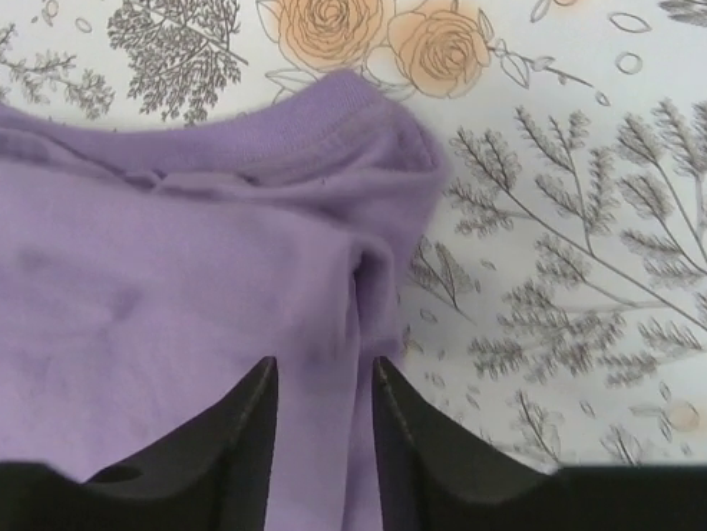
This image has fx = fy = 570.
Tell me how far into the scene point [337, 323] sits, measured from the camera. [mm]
Looks like 184 mm.
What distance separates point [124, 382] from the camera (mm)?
Somewhere near 214 mm.
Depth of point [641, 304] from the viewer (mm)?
Its depth is about 180 mm.
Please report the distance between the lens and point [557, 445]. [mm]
193 mm from the camera.
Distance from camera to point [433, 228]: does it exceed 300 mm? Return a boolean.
False
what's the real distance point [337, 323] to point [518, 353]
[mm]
~63 mm
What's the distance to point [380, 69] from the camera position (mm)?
About 192 mm from the camera.
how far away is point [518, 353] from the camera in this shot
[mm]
About 193 mm from the camera.
